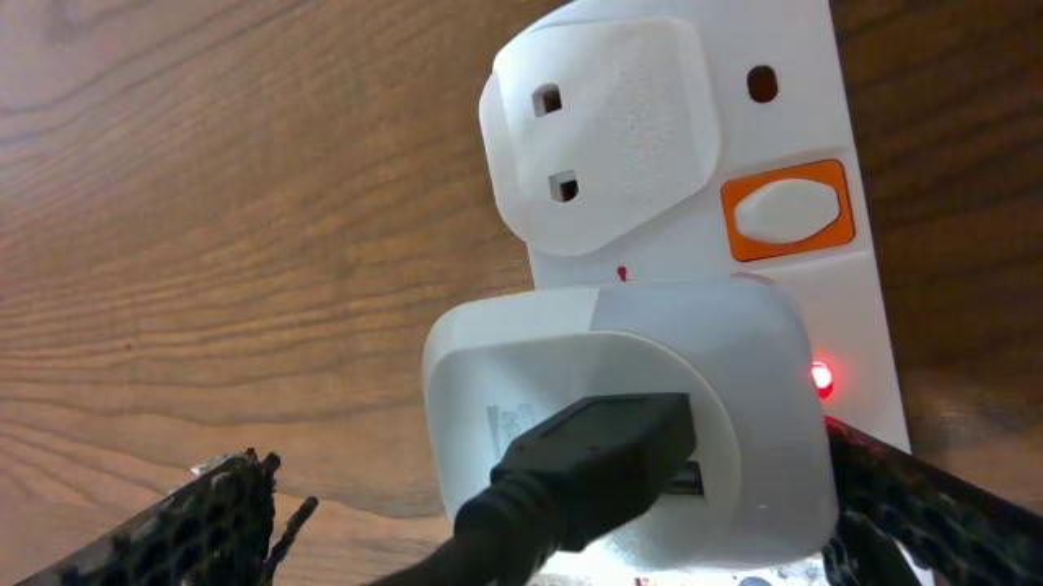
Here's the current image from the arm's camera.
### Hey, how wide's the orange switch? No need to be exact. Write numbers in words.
two centimetres

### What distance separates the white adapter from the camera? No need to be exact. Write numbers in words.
seven centimetres

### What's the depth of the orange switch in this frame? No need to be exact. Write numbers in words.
nine centimetres

